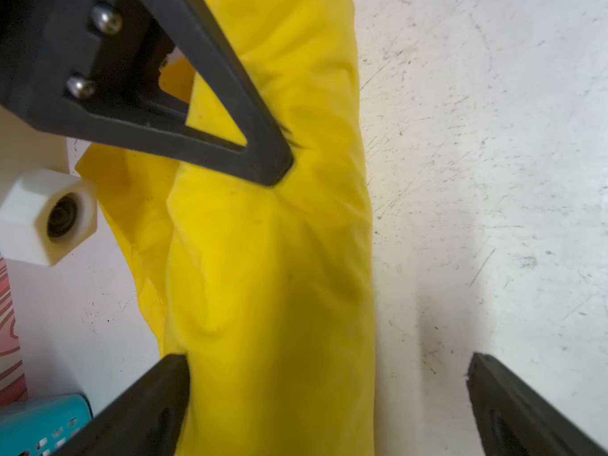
| offset from gripper axis to the fabric located at (249, 260) | 2.5 cm left, 2.8 cm up. |
| forward end effector travel left to the fabric located at (249, 260) | 1.7 cm. |
